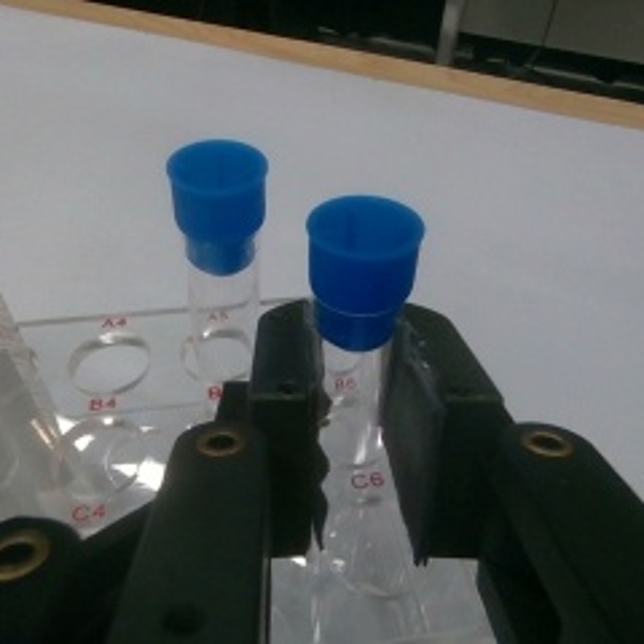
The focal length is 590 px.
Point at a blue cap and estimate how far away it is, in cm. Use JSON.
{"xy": [216, 167], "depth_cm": 8.4}
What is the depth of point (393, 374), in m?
0.088
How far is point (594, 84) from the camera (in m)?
1.901
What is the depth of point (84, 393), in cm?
21.0
